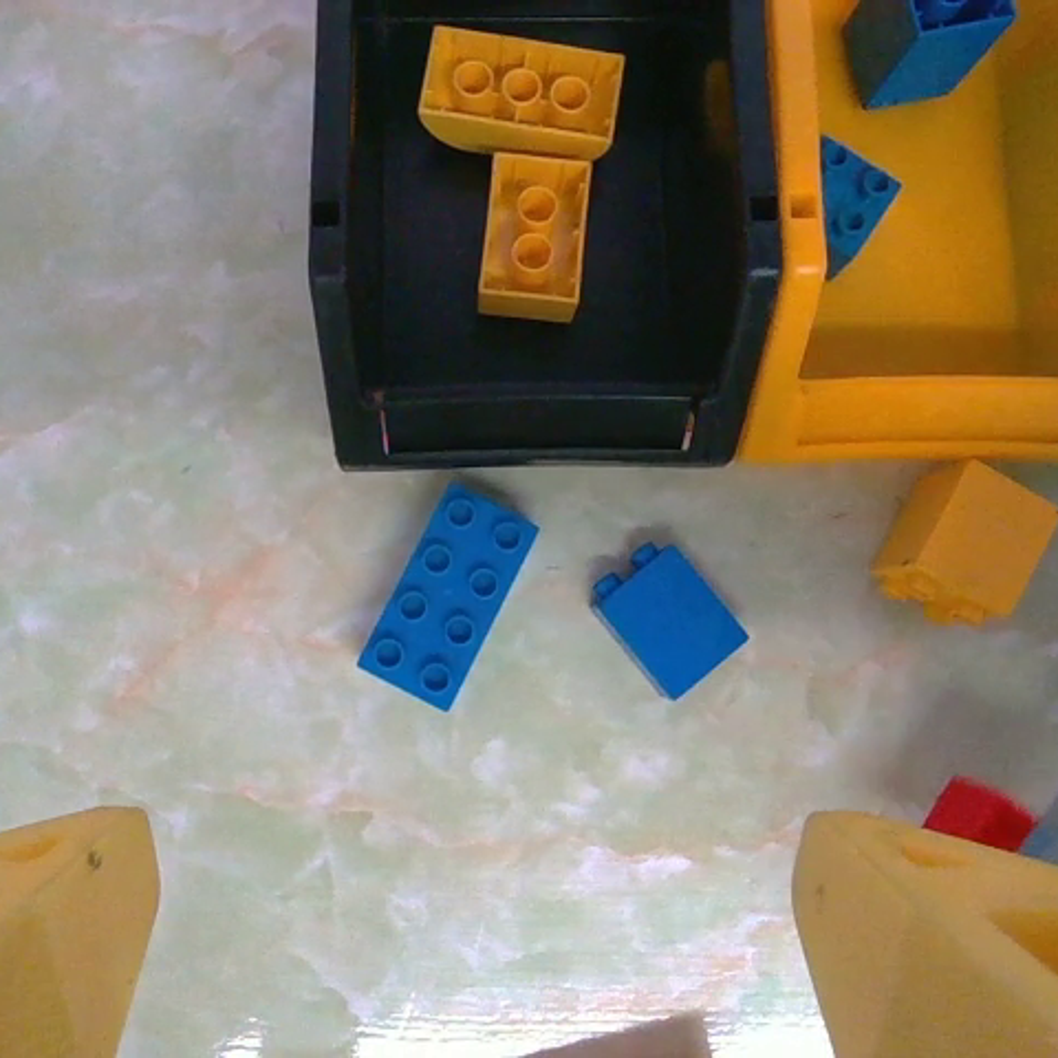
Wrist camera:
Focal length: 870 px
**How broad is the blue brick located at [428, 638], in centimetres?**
3.1cm

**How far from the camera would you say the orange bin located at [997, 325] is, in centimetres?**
29.5cm

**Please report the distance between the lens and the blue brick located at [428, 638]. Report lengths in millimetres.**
266mm

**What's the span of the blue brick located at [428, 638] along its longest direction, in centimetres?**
6.4cm

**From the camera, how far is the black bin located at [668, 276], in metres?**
0.293m

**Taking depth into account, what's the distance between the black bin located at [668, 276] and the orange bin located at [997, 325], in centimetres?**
11.5cm

